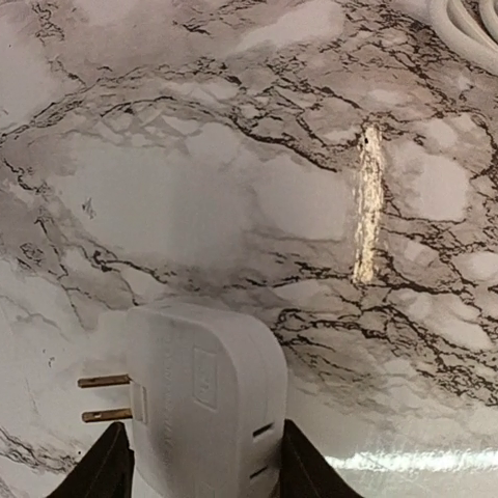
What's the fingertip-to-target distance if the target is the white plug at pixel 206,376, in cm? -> Approximately 2.8cm.
